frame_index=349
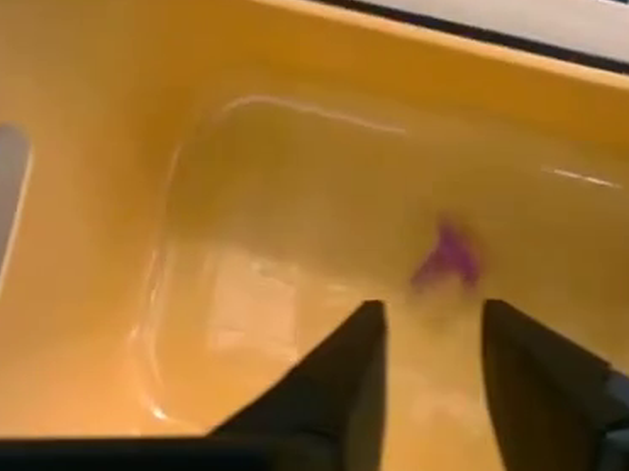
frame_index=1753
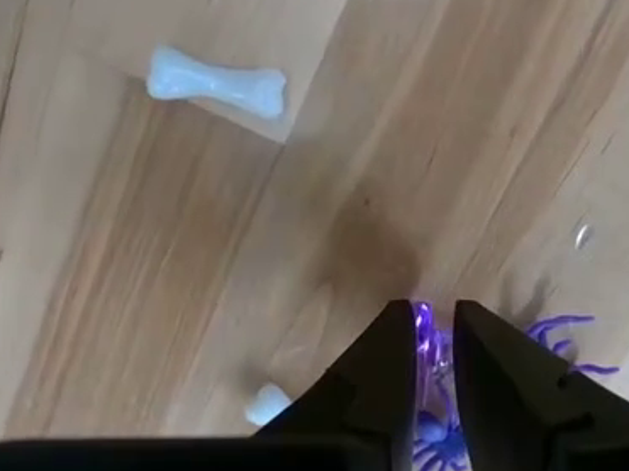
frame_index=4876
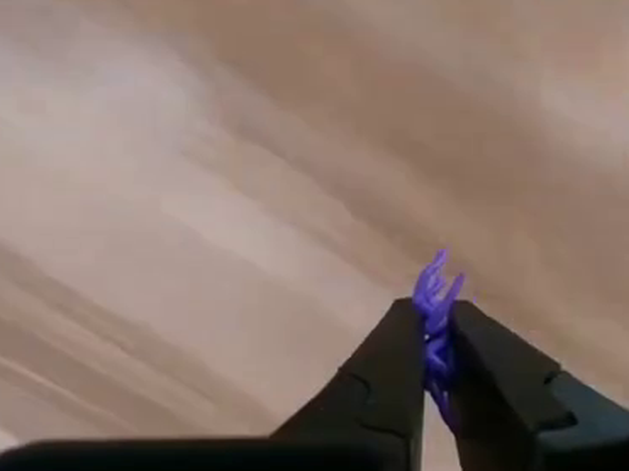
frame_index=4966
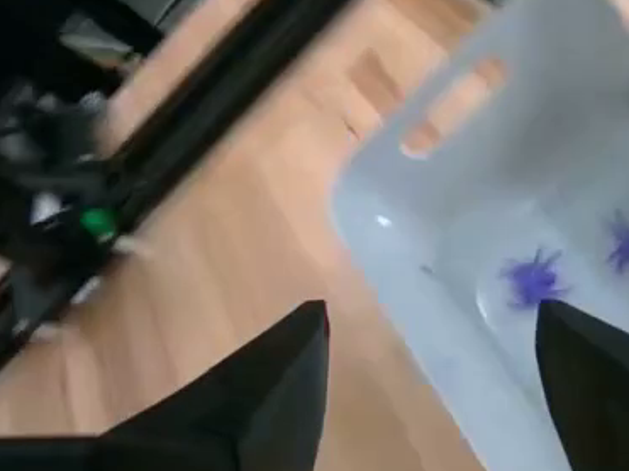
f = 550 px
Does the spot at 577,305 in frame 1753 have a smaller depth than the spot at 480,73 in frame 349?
yes

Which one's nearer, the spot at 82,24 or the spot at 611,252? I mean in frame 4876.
spot at 611,252

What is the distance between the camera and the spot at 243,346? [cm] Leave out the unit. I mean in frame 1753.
12.3

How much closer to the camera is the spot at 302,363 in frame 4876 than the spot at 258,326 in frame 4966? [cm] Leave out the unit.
18.0

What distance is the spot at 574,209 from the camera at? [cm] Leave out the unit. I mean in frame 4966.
23.5

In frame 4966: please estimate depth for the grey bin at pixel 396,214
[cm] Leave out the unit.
24.0

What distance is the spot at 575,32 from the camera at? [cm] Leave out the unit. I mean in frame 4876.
13.8

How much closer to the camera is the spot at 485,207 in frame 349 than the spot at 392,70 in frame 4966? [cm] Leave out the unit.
18.5

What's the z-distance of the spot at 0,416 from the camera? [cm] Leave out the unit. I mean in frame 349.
14.4

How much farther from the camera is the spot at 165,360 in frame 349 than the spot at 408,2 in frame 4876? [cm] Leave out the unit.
3.8

